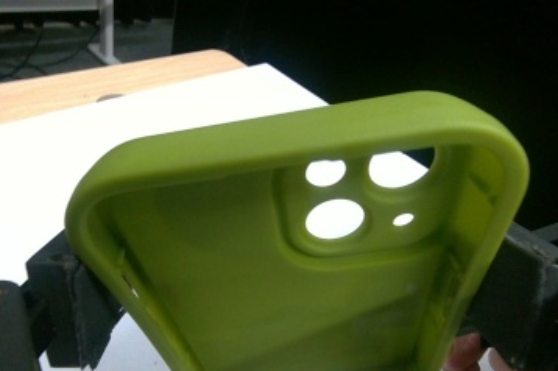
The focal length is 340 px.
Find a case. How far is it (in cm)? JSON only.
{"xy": [251, 257], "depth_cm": 7.8}
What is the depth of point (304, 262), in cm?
8.1
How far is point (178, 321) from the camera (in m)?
0.090
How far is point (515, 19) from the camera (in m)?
0.693
